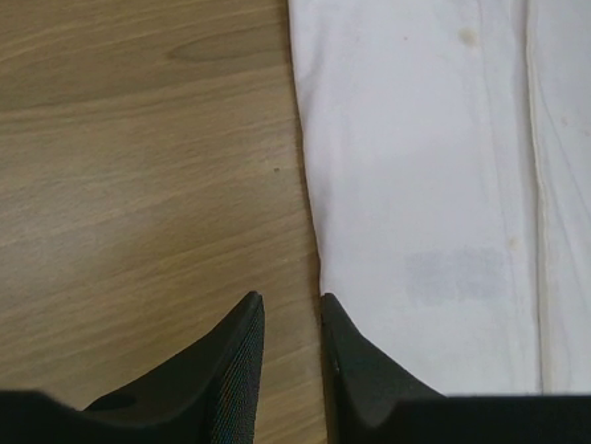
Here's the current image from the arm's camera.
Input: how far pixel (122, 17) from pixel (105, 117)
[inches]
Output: Roughly 1.9in.
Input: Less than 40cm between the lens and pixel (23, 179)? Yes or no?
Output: Yes
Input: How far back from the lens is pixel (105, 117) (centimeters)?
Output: Roughly 25.0cm from the viewpoint.
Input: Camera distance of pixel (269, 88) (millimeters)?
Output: Depth: 270mm.
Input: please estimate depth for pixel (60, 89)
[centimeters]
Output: It's about 24.5cm away.
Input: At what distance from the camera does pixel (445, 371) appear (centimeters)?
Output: I'd say 28.7cm.
